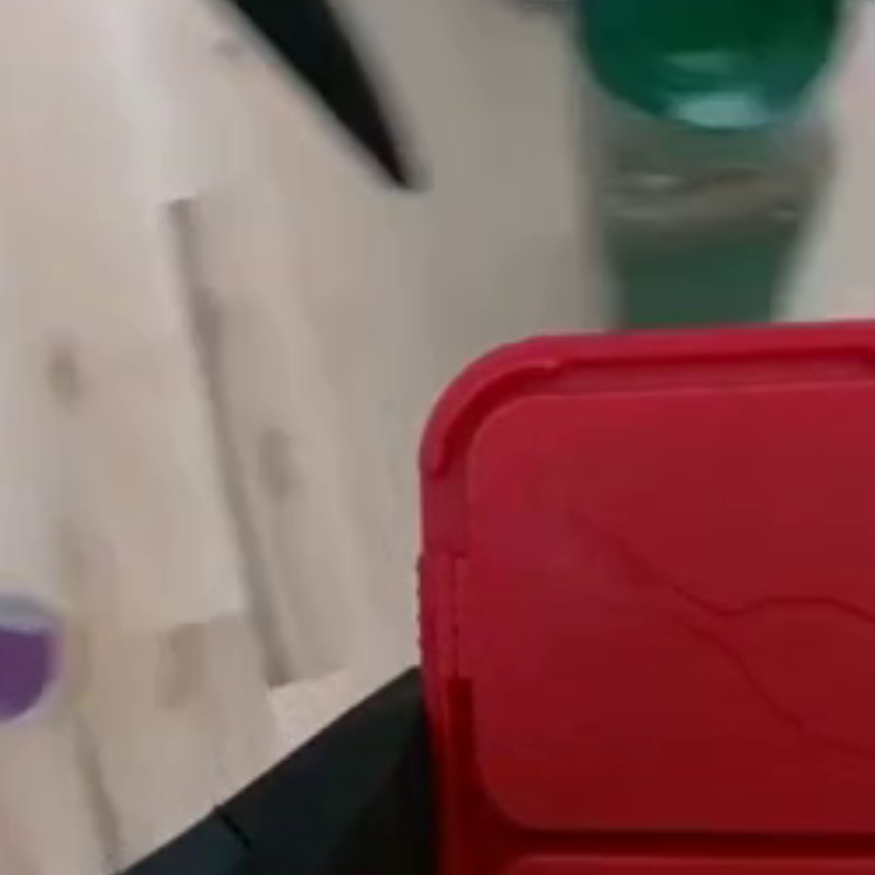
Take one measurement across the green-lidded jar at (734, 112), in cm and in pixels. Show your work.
Actual span ~ 3.8 cm
Opposite edges: (586, 112), (824, 112)
Apparent span = 824 - 586 = 238 px
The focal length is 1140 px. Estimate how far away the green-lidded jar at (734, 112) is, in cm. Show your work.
Depth = focal length * actual span / apparent span = 1140 * 3.8 / 238 = 18.2 cm
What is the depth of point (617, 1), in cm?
17.5
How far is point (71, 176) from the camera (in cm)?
44.9
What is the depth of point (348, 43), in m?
0.15
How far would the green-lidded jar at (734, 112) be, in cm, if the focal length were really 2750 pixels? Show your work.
Depth = focal length * actual span / apparent span = 2750 * 3.8 / 238 = 43.9 cm
